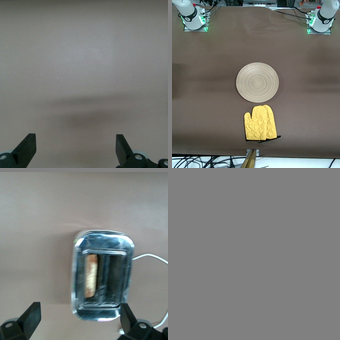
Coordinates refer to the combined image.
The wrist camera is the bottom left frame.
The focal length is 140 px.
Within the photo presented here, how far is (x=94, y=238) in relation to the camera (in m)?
0.325

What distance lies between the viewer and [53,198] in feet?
1.529

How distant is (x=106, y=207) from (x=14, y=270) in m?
0.406

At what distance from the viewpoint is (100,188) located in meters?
0.470

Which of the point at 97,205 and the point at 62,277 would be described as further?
the point at 62,277

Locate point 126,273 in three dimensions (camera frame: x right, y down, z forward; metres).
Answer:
(0.114, 0.048, 0.360)

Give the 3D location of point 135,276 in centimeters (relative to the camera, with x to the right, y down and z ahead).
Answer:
(21.4, 8.5, 55.3)

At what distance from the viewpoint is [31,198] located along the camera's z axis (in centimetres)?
46.1

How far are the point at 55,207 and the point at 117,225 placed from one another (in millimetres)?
232

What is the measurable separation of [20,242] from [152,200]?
507 millimetres

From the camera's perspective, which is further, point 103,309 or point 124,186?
point 124,186

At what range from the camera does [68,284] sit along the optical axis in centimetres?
53.7

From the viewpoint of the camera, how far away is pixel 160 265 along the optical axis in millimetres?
552

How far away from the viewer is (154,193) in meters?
0.488

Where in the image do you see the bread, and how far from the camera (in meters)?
[90,275], 0.353 meters

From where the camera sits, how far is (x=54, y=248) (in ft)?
1.649

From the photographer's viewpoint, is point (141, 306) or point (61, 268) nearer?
point (61, 268)

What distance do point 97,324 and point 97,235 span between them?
44.2cm
